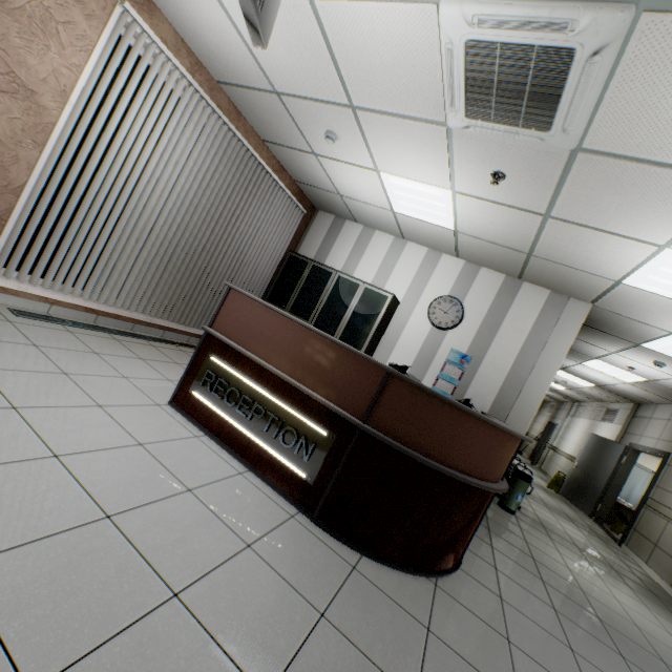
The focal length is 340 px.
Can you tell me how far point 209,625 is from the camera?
132 centimetres

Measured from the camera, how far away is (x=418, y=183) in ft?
13.2

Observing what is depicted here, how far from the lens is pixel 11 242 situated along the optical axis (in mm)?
3084

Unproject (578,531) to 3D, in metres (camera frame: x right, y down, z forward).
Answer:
(4.54, 3.67, 6.30)

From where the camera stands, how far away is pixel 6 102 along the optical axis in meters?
2.78

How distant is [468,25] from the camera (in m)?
2.00

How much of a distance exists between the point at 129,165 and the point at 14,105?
933 mm

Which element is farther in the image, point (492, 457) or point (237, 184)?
point (237, 184)

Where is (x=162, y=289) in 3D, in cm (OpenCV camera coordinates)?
(-239, -64, 462)

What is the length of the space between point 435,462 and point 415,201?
3486 millimetres

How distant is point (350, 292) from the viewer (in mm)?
5652

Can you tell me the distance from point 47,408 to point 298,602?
1882 mm

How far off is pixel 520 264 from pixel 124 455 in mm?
5030

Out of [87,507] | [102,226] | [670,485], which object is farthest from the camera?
[670,485]

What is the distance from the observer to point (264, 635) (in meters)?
1.39

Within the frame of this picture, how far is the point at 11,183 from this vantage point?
118 inches

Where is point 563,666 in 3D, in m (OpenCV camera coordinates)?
(1.47, 2.14, 2.18)

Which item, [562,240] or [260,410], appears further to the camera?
[562,240]

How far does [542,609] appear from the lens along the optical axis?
2.76 meters

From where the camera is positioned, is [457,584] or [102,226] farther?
[102,226]

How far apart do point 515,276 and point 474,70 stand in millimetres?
3599

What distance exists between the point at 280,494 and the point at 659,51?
339cm

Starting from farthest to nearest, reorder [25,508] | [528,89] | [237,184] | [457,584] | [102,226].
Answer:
[237,184] > [102,226] > [457,584] > [528,89] > [25,508]
